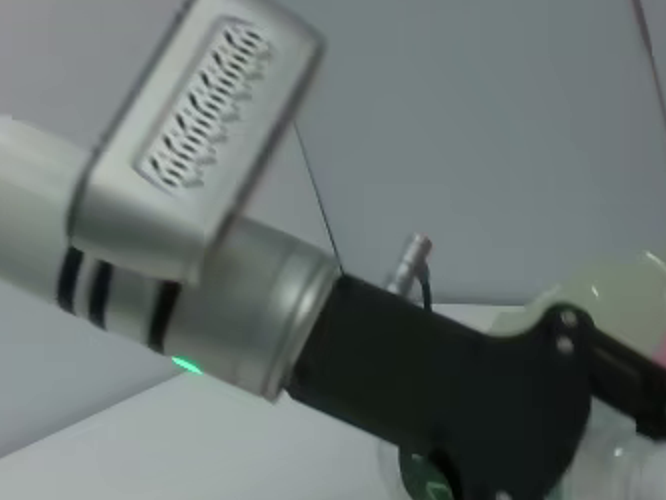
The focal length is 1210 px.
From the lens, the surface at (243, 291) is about 37.0 cm away.
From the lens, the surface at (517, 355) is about 38.6 cm away.
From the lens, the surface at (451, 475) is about 38.0 cm away.
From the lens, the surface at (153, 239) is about 32.7 cm away.
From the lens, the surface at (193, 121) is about 33.3 cm away.
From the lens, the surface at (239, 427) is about 77.9 cm away.
